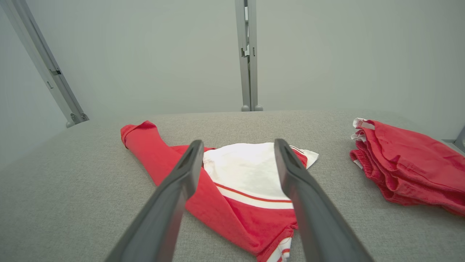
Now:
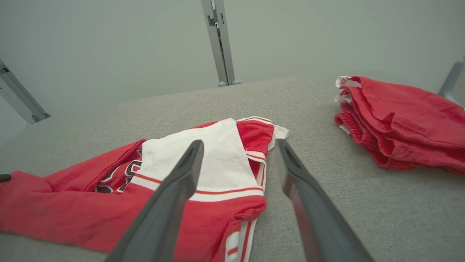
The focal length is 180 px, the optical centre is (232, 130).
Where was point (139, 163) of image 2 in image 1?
hidden
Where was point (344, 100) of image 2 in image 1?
[359, 138]
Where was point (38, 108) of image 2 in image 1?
[78, 109]
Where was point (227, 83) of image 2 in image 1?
[250, 107]
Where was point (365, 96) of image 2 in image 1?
[377, 138]
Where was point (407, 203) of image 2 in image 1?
[407, 233]
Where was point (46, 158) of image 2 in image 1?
[96, 155]
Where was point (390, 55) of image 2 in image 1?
[409, 97]
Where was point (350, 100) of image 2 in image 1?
[364, 140]
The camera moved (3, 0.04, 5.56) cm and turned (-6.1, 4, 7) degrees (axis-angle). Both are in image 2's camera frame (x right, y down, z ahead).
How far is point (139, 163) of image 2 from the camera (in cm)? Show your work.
Same point in image 1: hidden, so can't triangulate
Estimated depth ≈ 24.0 cm
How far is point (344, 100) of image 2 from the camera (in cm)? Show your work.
Same point in image 1: (359, 138)
Lens distortion: small
Without the rotation = (359, 138) rotated by (6.1, -4, -7) degrees = (341, 105)
Parallax in y = 105 − 100 = 5 px, too small to triangulate
Estimated depth ≈ 27.5 cm
